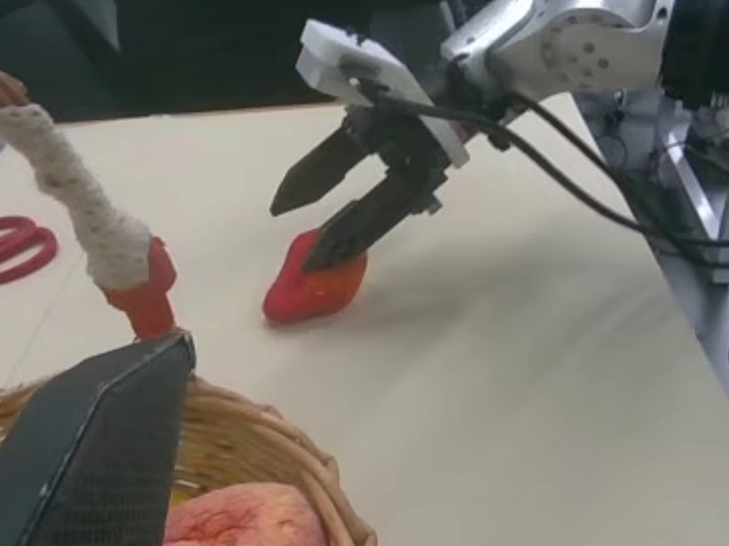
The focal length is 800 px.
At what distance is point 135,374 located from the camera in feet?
0.269

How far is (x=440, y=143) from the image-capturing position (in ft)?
1.406

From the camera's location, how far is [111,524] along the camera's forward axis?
72 mm

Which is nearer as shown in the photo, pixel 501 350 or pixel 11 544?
pixel 11 544

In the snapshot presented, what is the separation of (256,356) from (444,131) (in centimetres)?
16.8

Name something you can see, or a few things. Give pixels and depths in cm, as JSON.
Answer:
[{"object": "mango", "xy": [316, 280], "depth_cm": 46.6}]

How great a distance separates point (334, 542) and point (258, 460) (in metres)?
0.053

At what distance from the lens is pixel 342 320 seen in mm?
484

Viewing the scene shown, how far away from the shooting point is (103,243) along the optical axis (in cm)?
23.1

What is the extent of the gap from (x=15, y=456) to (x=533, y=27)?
1.290ft

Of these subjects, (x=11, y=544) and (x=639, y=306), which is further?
(x=639, y=306)

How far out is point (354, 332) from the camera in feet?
1.553

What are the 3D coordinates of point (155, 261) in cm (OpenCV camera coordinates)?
(-6.4, -0.3, 24.3)

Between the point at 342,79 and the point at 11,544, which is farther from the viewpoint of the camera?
the point at 342,79

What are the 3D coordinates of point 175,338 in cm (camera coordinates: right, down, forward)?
(-2.3, 0.8, 9.6)

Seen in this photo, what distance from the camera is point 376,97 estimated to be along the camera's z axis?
402mm

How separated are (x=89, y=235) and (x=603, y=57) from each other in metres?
0.283

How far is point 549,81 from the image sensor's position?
428 millimetres
